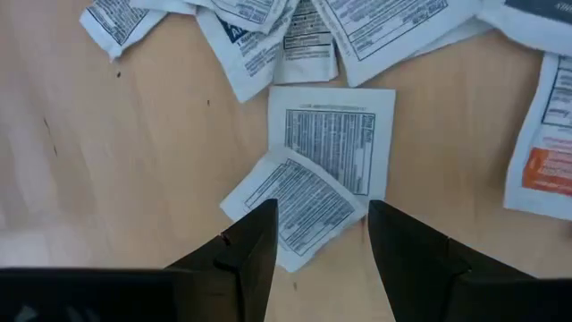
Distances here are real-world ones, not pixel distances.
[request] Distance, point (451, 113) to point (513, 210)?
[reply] 41 mm
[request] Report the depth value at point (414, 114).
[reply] 103 mm
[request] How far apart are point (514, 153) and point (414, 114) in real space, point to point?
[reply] 35 mm
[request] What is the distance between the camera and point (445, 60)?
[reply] 98 mm
